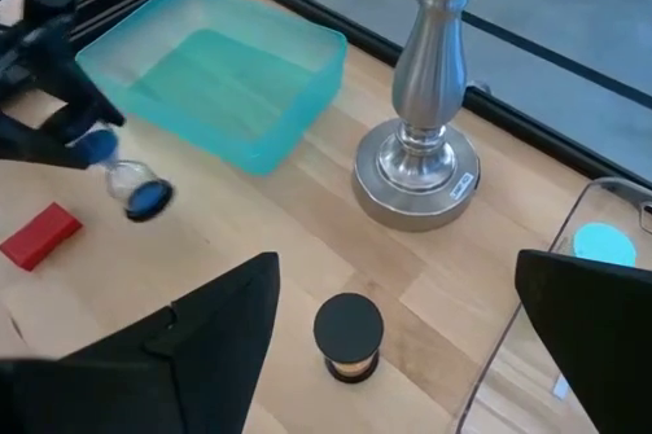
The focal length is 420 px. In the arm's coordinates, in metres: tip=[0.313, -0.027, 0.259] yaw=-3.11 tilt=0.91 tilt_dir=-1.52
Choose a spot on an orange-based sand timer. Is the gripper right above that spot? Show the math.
Orange-based sand timer: pixel (348, 337)
Spot straight below the gripper: (386, 399)
Error right in the image: about -0.026 m
Error up in the image: about 0.027 m
Image right, in the arm's axes = (cos(yaw), sin(yaw)) = (cos(-3.11), sin(-3.11)) = (-1.000, -0.032)
Image up, in the arm's axes = (-sin(yaw), cos(yaw)) = (0.032, -1.000)
Move = error right * image right + error up * image up = -0.026 * (-1.000, -0.032) + 0.027 * (0.032, -1.000) = (0.027, -0.026) m
New position = tip + move = (0.313, -0.027) + (0.027, -0.026) = (0.340, -0.053) m
Length of the move = sqrt(0.027^2 + (-0.026)^2) = 0.037 m
Lined up (within 0.02 m)? 0.037 >= 0.02, so no
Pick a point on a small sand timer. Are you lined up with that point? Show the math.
Small sand timer: pixel (126, 172)
Spot straight below the gripper: (386, 399)
Error right in the image: about -0.213 m
Error up in the image: about 0.160 m
Image right, in the arm's axes = (cos(yaw), sin(yaw)) = (cos(-3.11), sin(-3.11)) = (-1.000, -0.032)
Image up, in the arm's axes = (-sin(yaw), cos(yaw)) = (0.032, -1.000)
Move = error right * image right + error up * image up = -0.213 * (-1.000, -0.032) + 0.160 * (0.032, -1.000) = (0.218, -0.153) m
New position = tip + move = (0.313, -0.027) + (0.218, -0.153) = (0.531, -0.180) m
Length of the move = sqrt(0.218^2 + (-0.153)^2) = 0.266 m
Lined up (within 0.02 m)? 0.266 >= 0.02, so no
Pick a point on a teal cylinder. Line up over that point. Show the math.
Teal cylinder: pixel (604, 242)
Spot straight below the gripper: (386, 399)
Error right in the image: about 0.161 m
Error up in the image: about 0.093 m
Image right, in the arm's axes = (cos(yaw), sin(yaw)) = (cos(-3.11), sin(-3.11)) = (-1.000, -0.032)
Image up, in the arm's axes = (-sin(yaw), cos(yaw)) = (0.032, -1.000)
Move = error right * image right + error up * image up = 0.161 * (-1.000, -0.032) + 0.093 * (0.032, -1.000) = (-0.158, -0.098) m
New position = tip + move = (0.313, -0.027) + (-0.158, -0.098) = (0.155, -0.125) m
Length of the move = sqrt((-0.158)^2 + (-0.098)^2) = 0.186 m
Already lined up (within 0.02 m)? 0.186 >= 0.02, so no
